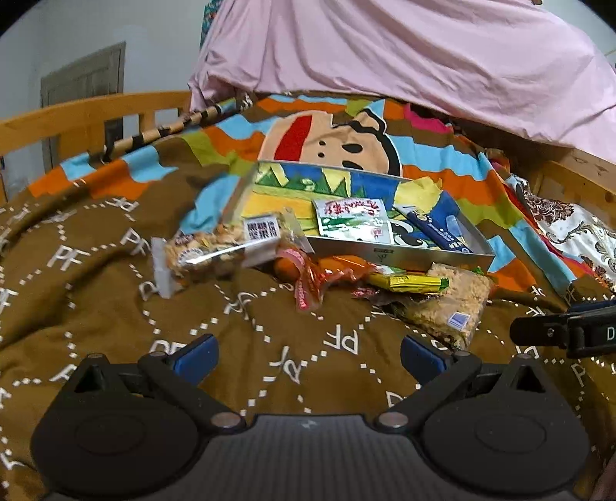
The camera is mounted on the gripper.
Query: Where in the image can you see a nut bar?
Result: x=216, y=246
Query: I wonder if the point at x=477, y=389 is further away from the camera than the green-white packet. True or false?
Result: False.
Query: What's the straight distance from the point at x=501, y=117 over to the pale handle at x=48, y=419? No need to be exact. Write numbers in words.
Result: Pale handle not visible.
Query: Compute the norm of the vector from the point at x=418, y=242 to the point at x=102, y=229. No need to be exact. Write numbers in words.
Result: Thirty-nine centimetres.
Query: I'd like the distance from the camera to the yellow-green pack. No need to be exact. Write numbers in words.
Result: Twenty-three centimetres.
